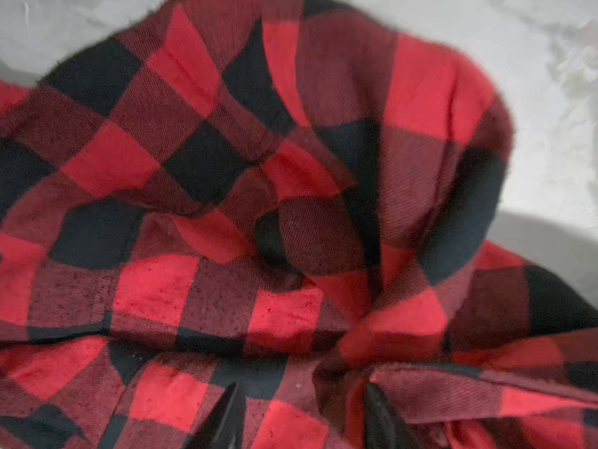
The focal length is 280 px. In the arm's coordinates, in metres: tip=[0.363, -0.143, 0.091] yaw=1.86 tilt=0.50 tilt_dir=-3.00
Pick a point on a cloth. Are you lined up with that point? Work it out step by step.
Cloth: pixel (203, 216)
Spot straight below the gripper: (291, 341)
Error right in the picture ≈ -0.050 m
Error up in the picture ≈ 0.066 m
Picture right, in the arm's axes = (cos(yaw), sin(yaw)) = (cos(1.86), sin(1.86)) = (-0.285, 0.958)
Picture up, in the arm's axes = (-sin(yaw), cos(yaw)) = (-0.958, -0.285)
Move = error right × picture right + error up × picture up = -0.050 × (-0.285, 0.958) + 0.066 × (-0.958, -0.285) = (-0.049, -0.067) m
Target = tip + move = (0.363, -0.143) + (-0.049, -0.067) = (0.314, -0.210) m
Distance to move = √((-0.049)² + (-0.067)²) = 0.083 m
Lined up (within 0.02 m)? 0.083 ≥ 0.02, so no
